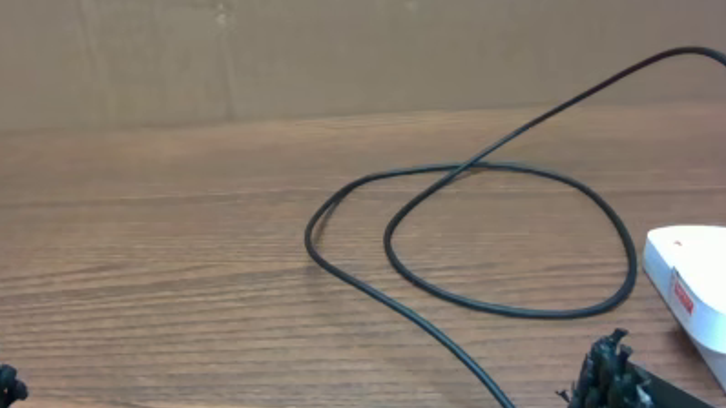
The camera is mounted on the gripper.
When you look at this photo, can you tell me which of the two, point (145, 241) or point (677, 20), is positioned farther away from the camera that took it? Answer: Point (677, 20) is the more distant one.
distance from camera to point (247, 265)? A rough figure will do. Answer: Depth: 41 cm.
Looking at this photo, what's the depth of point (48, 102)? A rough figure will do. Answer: Somewhere near 62 cm.
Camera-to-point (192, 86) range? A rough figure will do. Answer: It's roughly 61 cm from the lens.
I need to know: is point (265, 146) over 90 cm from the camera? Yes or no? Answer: no
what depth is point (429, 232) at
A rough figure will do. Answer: About 44 cm from the camera.
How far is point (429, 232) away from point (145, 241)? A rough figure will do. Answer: Around 21 cm, point to point.
